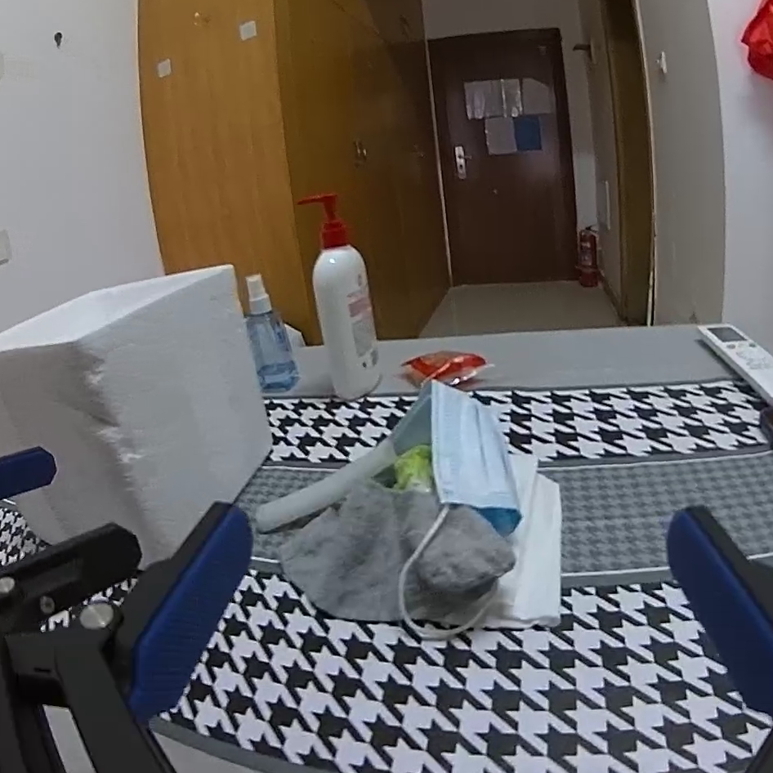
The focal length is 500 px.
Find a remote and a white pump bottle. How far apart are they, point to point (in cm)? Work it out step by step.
Remote: pixel (756, 364), depth ≈ 42.1 cm
White pump bottle: pixel (344, 321), depth ≈ 46.2 cm
Offset across the image ≈ 39.5 cm
Depth offset = 46.2 − 42.1 = 4.1 cm
Total distance = √(offset across the image² + depth offset²) = √(39.5² + 4.1²) = 39.7 cm
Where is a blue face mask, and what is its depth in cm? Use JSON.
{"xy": [465, 453], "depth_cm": 27.4}
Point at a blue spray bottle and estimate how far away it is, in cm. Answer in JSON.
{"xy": [269, 346], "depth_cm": 52.3}
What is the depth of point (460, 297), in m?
3.767
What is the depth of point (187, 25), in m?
1.245
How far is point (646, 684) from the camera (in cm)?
17.8
